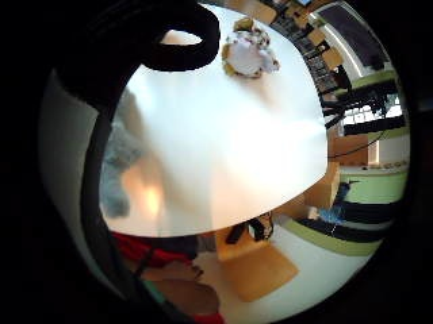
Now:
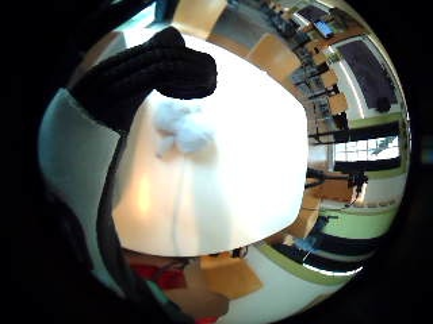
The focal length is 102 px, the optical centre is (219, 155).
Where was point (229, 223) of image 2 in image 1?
[229, 147]
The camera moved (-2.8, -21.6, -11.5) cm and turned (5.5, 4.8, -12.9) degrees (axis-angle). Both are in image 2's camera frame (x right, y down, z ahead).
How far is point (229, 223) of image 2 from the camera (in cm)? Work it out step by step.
Match in image 1: (229, 147)
Lens distortion: too large to triangulate
Estimated depth: about 29.3 cm
